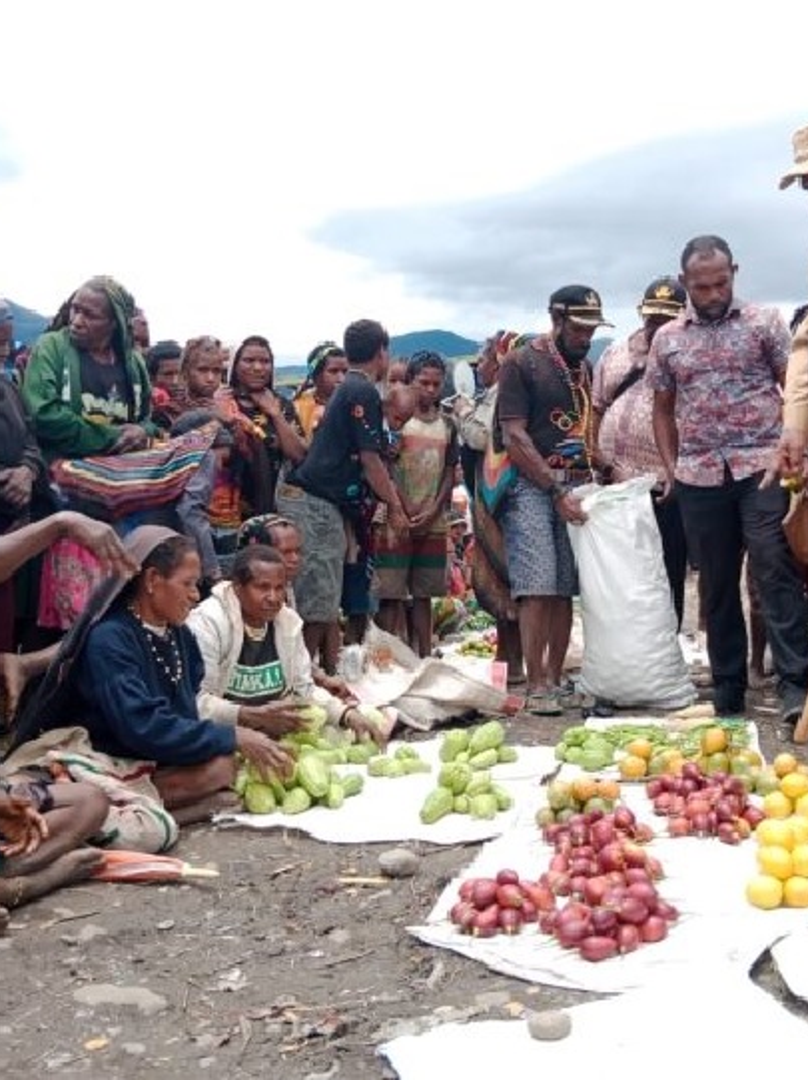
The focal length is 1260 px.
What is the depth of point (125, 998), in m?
3.389
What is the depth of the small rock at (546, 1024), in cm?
286.7
